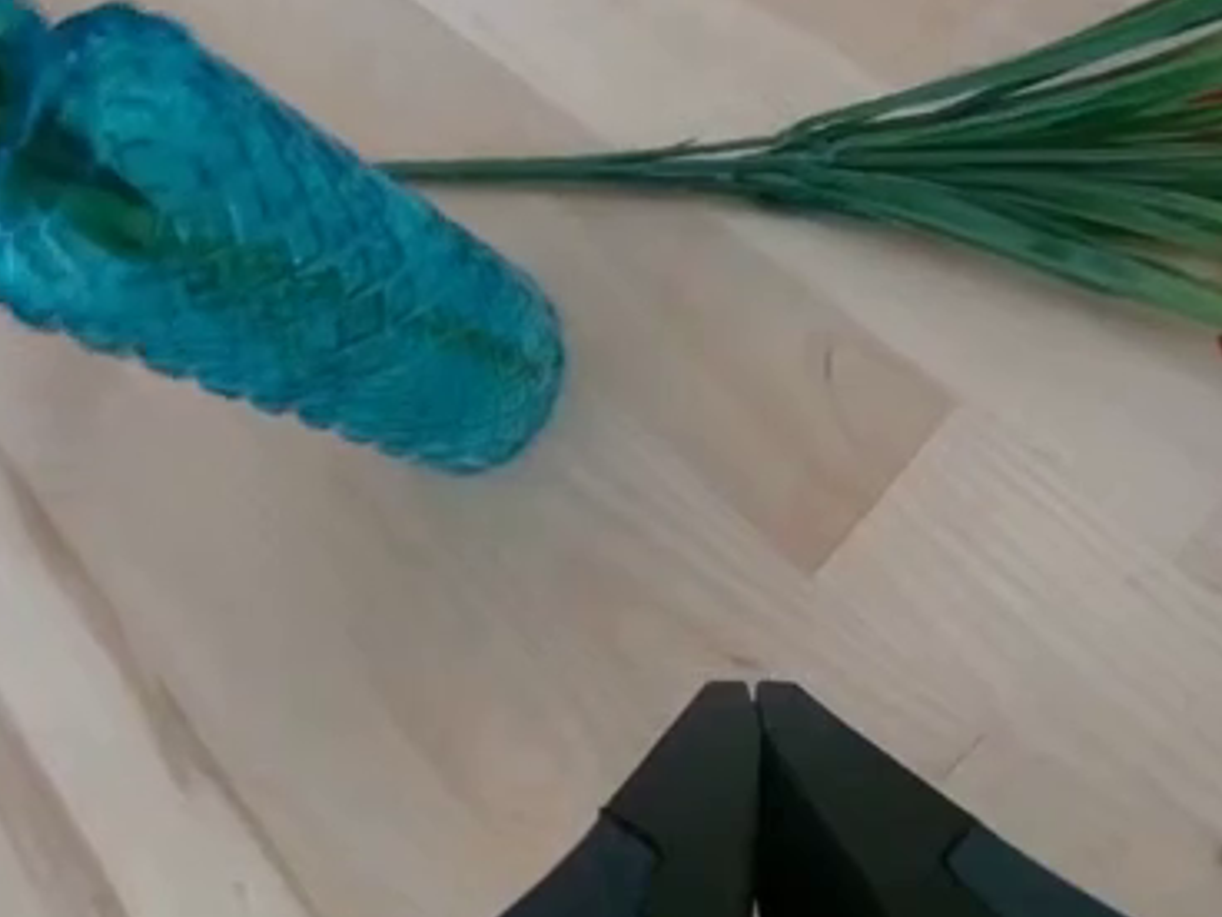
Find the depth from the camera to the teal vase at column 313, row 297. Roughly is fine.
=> 17 cm
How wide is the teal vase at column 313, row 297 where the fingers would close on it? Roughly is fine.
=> 5 cm
